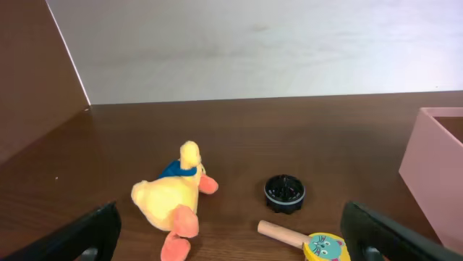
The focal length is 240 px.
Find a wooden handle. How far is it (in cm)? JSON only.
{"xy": [286, 235], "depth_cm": 25.8}
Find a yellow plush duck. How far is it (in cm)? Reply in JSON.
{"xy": [164, 196], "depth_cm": 26.7}
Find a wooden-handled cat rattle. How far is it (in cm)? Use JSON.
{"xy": [322, 246], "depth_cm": 23.8}
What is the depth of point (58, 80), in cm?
61.1
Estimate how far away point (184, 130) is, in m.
0.519
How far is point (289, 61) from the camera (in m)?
0.567
